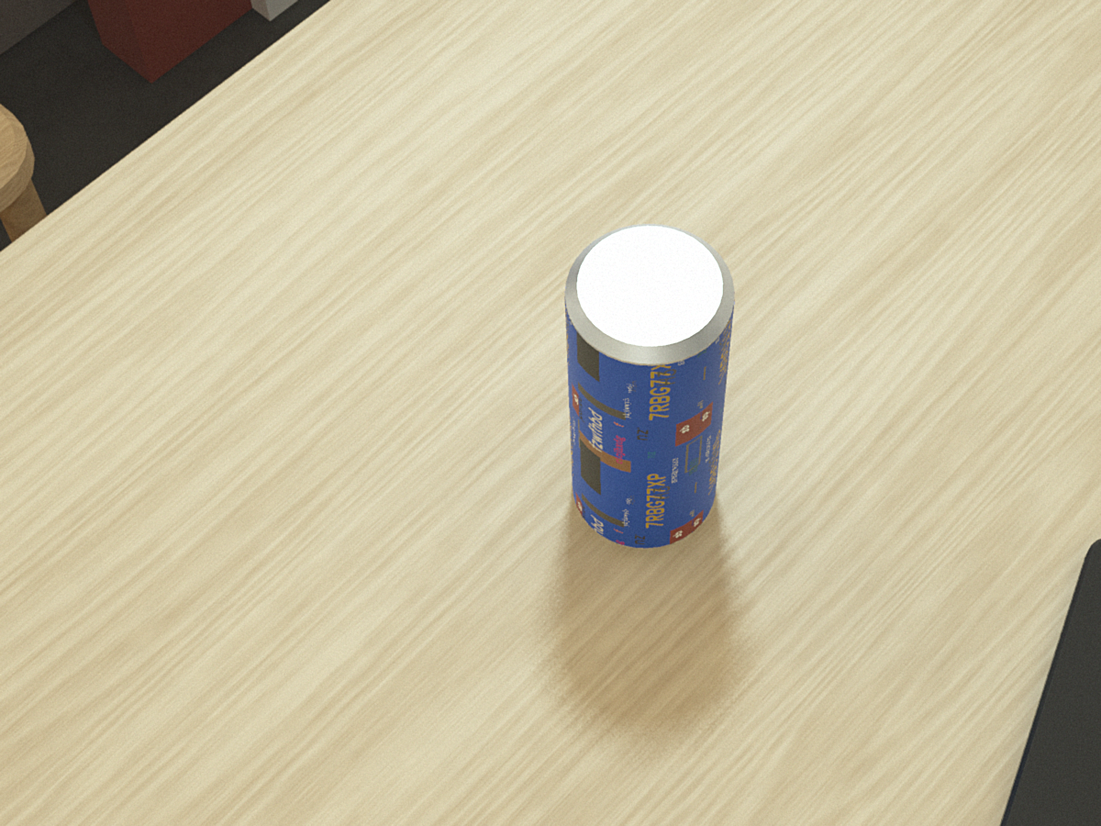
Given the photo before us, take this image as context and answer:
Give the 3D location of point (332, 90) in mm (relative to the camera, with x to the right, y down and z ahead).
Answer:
(-93, -138, 798)

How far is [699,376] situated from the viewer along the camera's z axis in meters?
0.58

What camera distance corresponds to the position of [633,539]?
0.67 metres

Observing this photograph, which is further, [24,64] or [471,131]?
[24,64]

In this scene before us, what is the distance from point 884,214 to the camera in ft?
2.48

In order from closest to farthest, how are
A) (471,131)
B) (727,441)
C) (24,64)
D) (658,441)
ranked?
(658,441) → (727,441) → (471,131) → (24,64)

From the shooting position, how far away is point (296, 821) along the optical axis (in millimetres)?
633

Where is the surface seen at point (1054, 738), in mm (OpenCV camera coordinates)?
(171, 110, 632)

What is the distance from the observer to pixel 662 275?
1.906 ft

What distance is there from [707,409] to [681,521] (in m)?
0.07

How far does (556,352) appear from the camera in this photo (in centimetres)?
72.7

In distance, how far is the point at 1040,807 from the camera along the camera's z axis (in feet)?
2.03

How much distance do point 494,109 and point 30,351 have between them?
216 millimetres

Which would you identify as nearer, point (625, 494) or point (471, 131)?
point (625, 494)

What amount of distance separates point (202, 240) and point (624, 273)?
0.24m

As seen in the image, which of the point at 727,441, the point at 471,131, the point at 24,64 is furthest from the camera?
the point at 24,64

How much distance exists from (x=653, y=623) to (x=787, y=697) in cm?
5.4

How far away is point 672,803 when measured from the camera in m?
0.63

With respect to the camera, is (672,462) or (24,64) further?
(24,64)

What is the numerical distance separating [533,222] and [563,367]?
0.233ft

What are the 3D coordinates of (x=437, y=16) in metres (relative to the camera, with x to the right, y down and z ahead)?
(-0.050, -0.174, 0.818)

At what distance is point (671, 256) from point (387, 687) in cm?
18.9

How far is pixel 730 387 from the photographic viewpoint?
71.6cm
